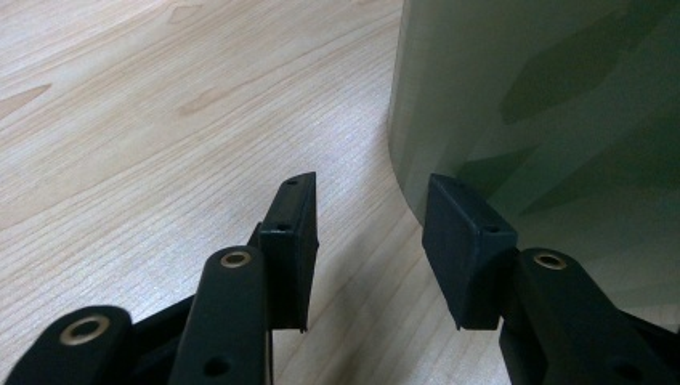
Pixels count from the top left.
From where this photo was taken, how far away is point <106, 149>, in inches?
Approximately 5.8 inches.
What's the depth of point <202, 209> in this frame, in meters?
Roughly 0.137 meters from the viewpoint.
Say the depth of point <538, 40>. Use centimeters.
About 7.3 centimeters from the camera.
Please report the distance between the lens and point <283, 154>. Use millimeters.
Roughly 150 millimeters.
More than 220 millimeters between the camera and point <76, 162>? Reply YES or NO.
NO.
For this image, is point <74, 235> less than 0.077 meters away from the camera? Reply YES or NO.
NO.
